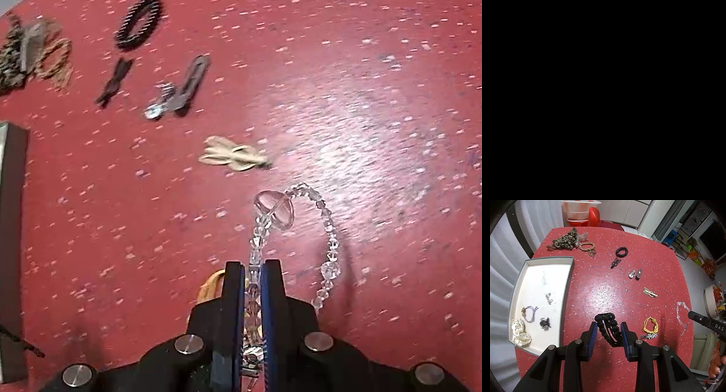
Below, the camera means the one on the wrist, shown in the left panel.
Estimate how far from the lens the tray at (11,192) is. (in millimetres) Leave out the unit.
341
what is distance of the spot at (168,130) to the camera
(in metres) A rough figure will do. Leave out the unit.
0.30
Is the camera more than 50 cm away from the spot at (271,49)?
no
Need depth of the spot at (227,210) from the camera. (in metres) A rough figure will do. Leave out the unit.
0.27
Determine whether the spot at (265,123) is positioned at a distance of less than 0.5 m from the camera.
yes
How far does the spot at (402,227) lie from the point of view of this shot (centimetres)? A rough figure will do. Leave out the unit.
22
